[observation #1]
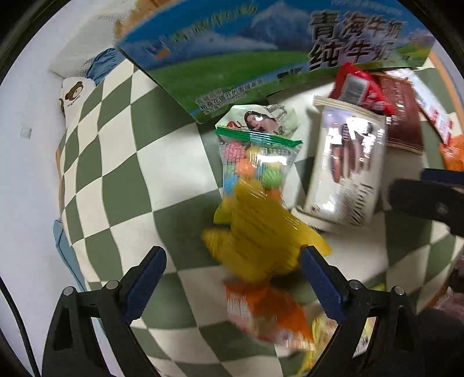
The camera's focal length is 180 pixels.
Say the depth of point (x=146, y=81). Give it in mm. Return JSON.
{"answer_mm": 176}
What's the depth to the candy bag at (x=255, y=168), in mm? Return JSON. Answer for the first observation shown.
{"answer_mm": 135}
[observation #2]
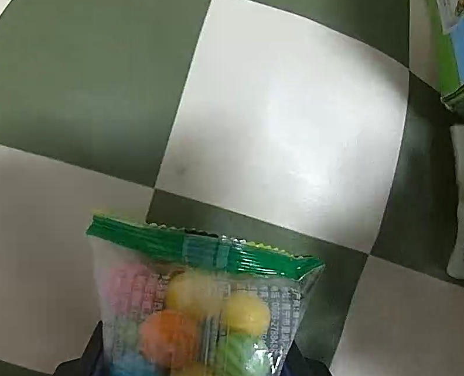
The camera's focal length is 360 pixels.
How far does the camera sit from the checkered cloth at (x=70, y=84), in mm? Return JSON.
{"answer_mm": 113}
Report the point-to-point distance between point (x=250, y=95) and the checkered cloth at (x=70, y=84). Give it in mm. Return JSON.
{"answer_mm": 62}
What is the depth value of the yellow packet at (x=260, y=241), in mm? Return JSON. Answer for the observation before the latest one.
{"answer_mm": 122}
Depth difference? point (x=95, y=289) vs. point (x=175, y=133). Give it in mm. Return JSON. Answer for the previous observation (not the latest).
{"answer_mm": 34}
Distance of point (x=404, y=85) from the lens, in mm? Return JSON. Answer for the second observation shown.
{"answer_mm": 124}
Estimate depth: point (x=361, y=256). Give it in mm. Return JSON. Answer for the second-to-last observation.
{"answer_mm": 118}
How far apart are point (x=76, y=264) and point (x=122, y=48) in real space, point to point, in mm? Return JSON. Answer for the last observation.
{"answer_mm": 75}
